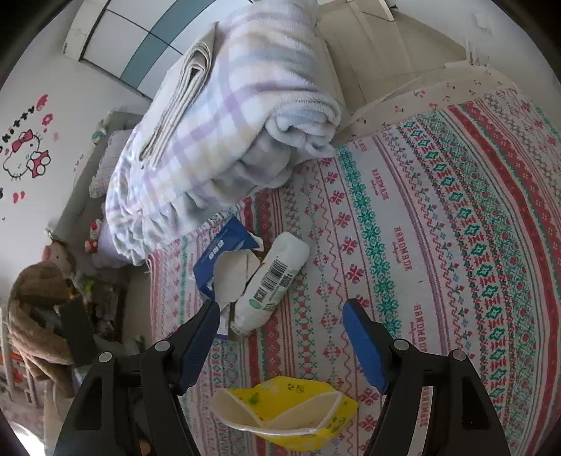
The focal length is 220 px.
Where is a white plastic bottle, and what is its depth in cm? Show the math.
Location: (287, 255)
Edge pixels: (253, 277), (283, 295)
Size in the image = sqrt((283 - 253)^2 + (295 - 277)^2) = 35 px
True size ≈ 3.5 cm
Distance from the camera = focal length * true size / size in the image = 220 * 3.5 / 35 = 22.0 cm
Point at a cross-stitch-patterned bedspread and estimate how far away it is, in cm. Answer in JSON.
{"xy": [433, 220], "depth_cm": 15.5}
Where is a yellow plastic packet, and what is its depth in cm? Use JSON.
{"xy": [298, 415], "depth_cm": 11.8}
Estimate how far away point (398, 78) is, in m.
0.206
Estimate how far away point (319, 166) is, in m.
0.250
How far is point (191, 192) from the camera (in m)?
0.256
